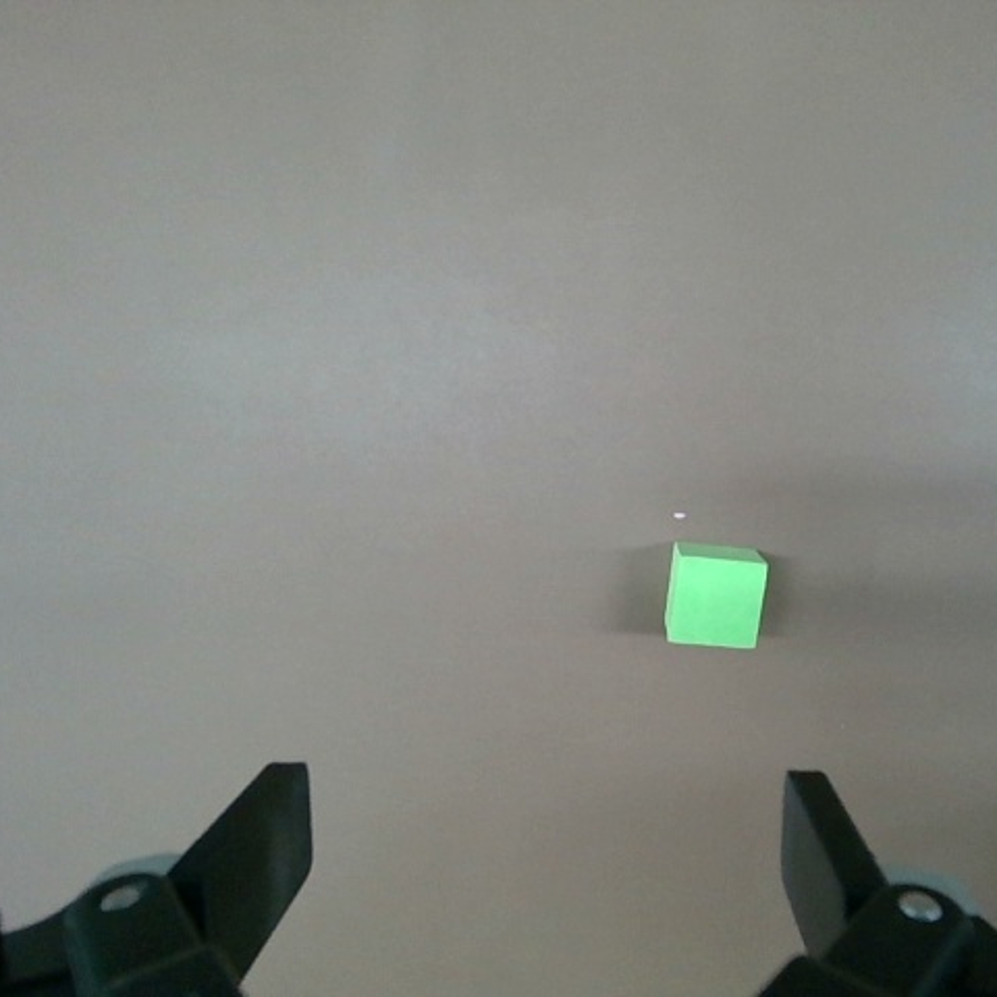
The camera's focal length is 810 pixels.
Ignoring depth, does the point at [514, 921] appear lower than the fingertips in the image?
Yes.

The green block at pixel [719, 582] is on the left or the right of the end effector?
Pretty sure it's right.

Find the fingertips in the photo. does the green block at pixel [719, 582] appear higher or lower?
The green block at pixel [719, 582] is higher in the photo.

